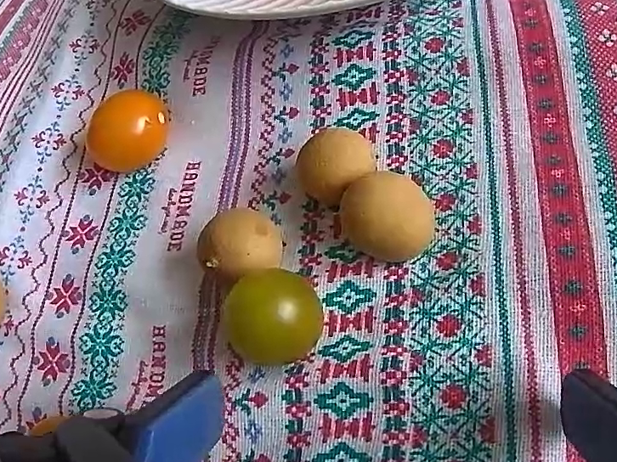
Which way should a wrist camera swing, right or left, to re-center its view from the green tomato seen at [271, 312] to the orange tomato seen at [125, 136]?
Left

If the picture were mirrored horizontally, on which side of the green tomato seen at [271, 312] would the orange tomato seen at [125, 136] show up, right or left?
Right

